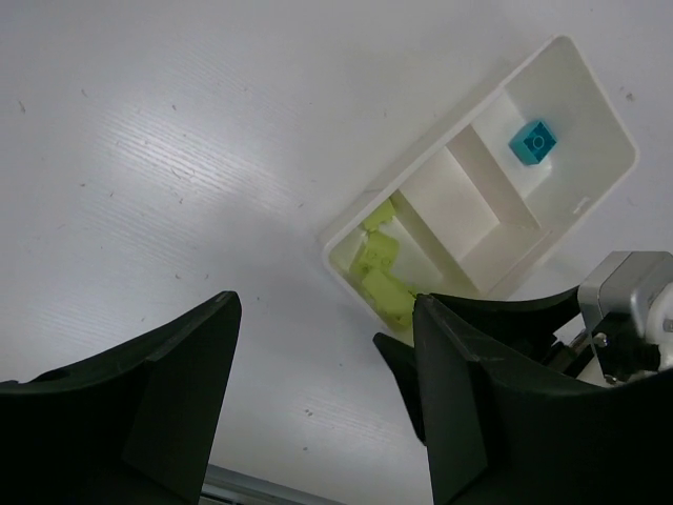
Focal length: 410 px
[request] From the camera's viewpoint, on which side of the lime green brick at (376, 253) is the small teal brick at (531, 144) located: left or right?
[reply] right
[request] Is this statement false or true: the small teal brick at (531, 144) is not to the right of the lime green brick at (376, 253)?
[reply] false
